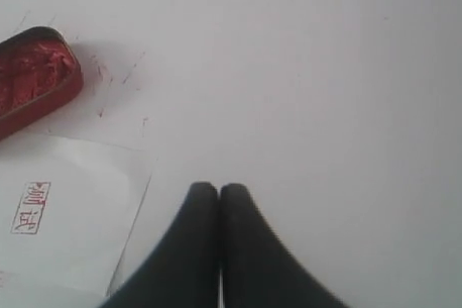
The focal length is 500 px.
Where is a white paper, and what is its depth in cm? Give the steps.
Position in the image: (45, 207)
Opposite edges: (22, 273), (57, 137)
Apparent size = sqrt((57 - 22)**2 + (273 - 137)**2) = 140 px
Physical size ~ 10.3 cm
Distance from the camera = focal length * physical size / apparent size = 500 * 10.3 / 140 = 36.8 cm
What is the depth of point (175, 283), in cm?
7.2
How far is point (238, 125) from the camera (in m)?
0.382
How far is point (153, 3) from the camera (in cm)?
47.5
